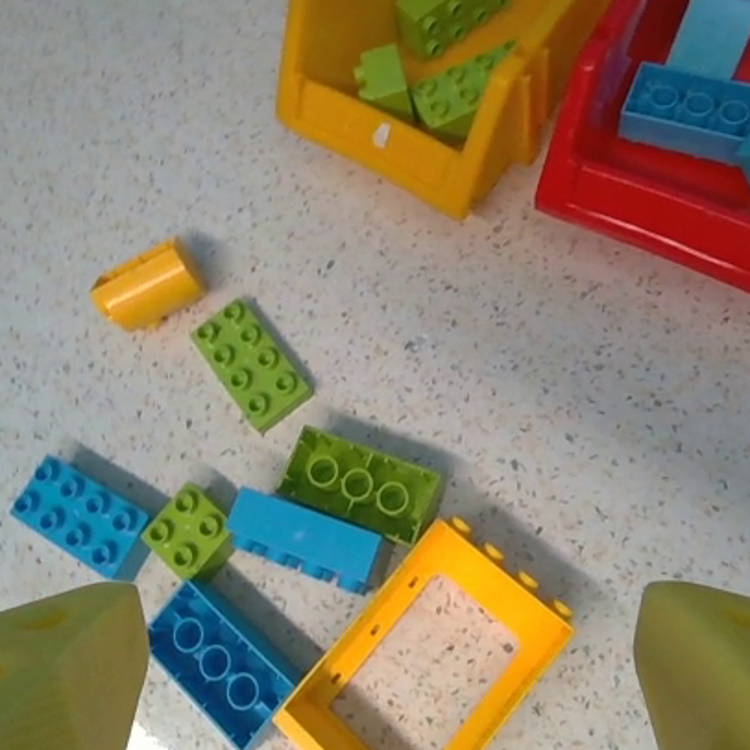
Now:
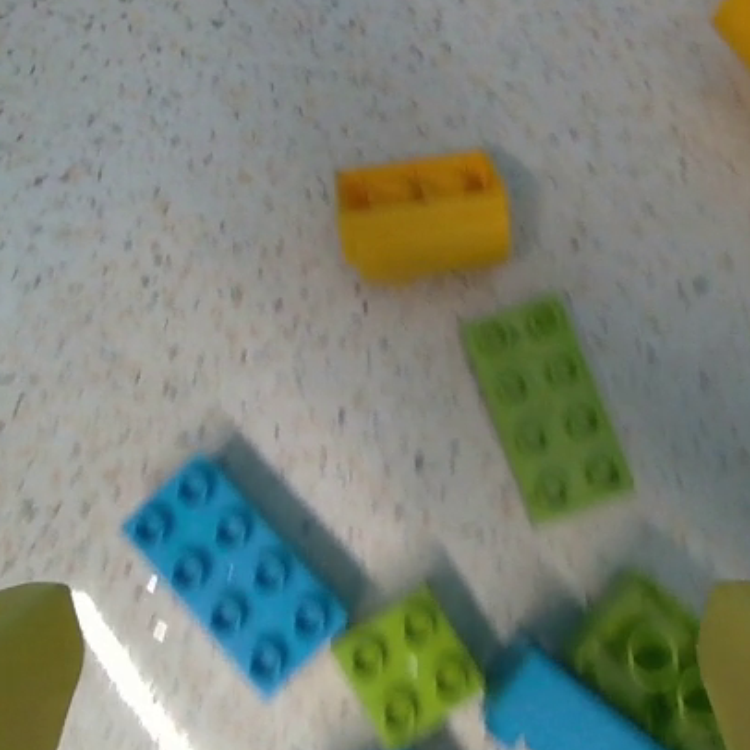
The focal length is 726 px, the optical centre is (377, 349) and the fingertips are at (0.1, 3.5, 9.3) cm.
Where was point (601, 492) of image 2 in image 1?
[291, 395]
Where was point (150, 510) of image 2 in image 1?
[24, 495]
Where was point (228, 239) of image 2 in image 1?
[56, 340]
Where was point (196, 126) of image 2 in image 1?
[27, 285]
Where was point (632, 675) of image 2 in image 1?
[312, 485]
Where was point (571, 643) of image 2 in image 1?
[281, 485]
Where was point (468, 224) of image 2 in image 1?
[160, 272]
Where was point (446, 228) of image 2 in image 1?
[149, 279]
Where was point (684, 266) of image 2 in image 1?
[319, 259]
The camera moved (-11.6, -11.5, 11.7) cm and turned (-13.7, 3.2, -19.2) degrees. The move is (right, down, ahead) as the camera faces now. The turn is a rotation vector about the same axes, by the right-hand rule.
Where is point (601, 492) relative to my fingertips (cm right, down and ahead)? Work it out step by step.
In image 1: (291, 395)
Lens distortion: small
Corrected for the turn = (291, 395) rotated by (13.7, -3.2, 19.2) degrees = (267, 184)
Shift in x = 267 - 601 = -334 px
Pixels from centre = 267 - 377 = -110 px
Depth = (focal length · move right - pixels from centre · move ahead) / shift = (726 · (-11.6) - (-110) · 11.7) / (-334) = (-8421.6 - (-1287)) / (-334) = -7134.6 / (-334) = 21.4 cm
Right of the camera = (x - centre x) · depth / focal length = (601 - 377) · 21.4 / 726 = 6.6 cm
Down from the camera = (y - centre y) · depth / focal length = (492 - 349) · 21.4 / 726 = 4.2 cm
From the fingertips = (right, down, depth) - fingertips = (6.6, 4.2, 21.4) - (0.1, 3.5, 9.3) = (6.5, 0.7, 12.1) cm
Would closing now pinch that exact spot? no
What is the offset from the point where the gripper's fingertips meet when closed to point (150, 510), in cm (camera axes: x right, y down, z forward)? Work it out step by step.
In image 1: (24, 495)
Lens distortion: small
Corrected for the turn = (24, 495) rotated by (13.7, -3.2, 19.2) degrees = (-27, 190)
Shift in y = 190 - 510 = -320 px
Pixels from centre = 190 - 349 = -159 px
Depth = (focal length · move down - pixels from centre · move ahead) / shift = (726 · (-11.5) - (-159) · 11.7) / (-320) = (-8349 - (-1860.3)) / (-320) = -6488.7 / (-320) = 20.3 cm
Right of the camera = (x - centre x) · depth / focal length = (150 - 377) · 20.3 / 726 = -6.3 cm
Down from the camera = (y - centre y) · depth / focal length = (510 - 349) · 20.3 / 726 = 4.5 cm
From the fingertips = (right, down, depth) - fingertips = (-6.3, 4.5, 20.3) - (0.1, 3.5, 9.3) = (-6.4, 1.0, 11.0) cm
Would closing now pinch that exact spot? no
